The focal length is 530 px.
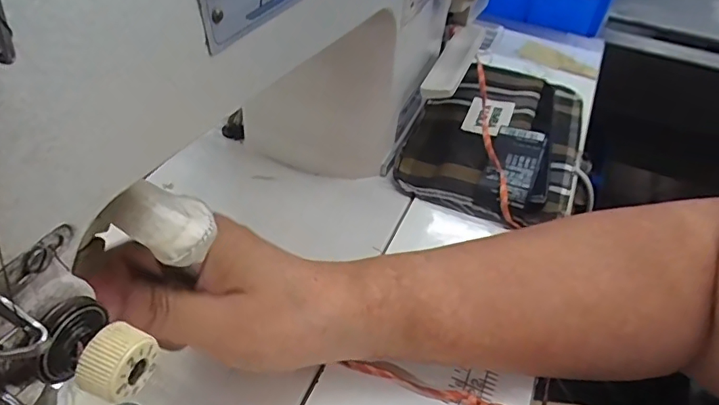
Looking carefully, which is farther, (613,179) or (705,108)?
(613,179)

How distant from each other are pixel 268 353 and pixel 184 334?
0.04 meters

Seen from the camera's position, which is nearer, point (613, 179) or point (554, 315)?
point (554, 315)

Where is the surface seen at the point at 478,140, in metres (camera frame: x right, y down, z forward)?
(0.091, -0.047, 0.403)

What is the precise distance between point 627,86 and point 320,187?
0.60 m

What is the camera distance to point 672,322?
0.27 m

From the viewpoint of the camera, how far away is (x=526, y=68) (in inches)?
20.57

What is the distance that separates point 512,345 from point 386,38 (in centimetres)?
18.3

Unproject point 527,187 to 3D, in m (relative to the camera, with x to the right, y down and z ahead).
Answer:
(0.118, -0.011, 0.369)

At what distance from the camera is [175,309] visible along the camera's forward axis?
204 millimetres

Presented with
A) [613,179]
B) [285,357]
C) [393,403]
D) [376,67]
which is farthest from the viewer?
[613,179]

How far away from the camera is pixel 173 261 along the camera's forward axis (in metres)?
0.16

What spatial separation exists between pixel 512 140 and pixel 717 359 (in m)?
0.20

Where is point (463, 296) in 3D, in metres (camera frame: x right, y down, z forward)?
(0.050, 0.045, 0.252)

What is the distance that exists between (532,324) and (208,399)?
0.16 meters

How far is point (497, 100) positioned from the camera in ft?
1.46

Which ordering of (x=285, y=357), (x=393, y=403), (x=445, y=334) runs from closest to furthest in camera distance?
(x=285, y=357), (x=445, y=334), (x=393, y=403)

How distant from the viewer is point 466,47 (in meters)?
0.42

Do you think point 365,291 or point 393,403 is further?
point 393,403

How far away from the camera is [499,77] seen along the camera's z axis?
1.581 feet

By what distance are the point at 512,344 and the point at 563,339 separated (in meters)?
0.03

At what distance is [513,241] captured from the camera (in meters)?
0.28

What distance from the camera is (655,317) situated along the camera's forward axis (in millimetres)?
263
